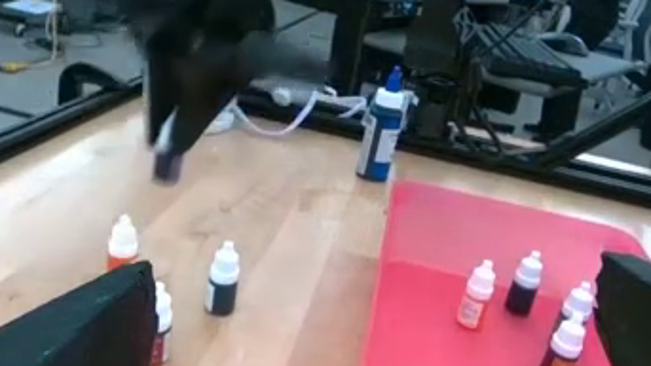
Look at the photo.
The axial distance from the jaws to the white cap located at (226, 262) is 0.239 m.
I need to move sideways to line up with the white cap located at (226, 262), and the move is 0.065 m left.
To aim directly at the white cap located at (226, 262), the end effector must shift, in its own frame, down.
